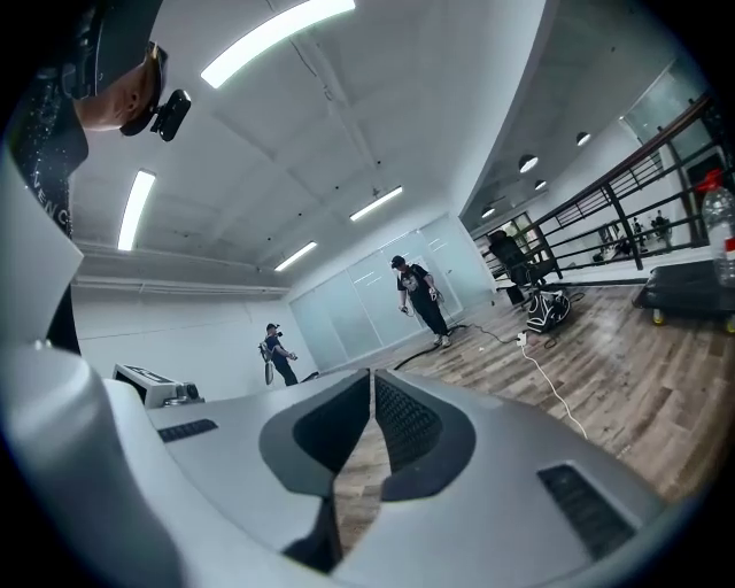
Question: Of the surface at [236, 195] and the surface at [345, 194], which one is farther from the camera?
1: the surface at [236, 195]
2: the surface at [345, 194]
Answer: 2

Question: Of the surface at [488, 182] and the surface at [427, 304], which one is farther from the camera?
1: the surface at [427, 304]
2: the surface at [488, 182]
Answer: 2

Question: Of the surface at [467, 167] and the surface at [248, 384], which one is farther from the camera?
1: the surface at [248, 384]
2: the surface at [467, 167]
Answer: 1

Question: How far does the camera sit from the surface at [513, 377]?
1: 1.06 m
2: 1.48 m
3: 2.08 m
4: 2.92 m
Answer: 1

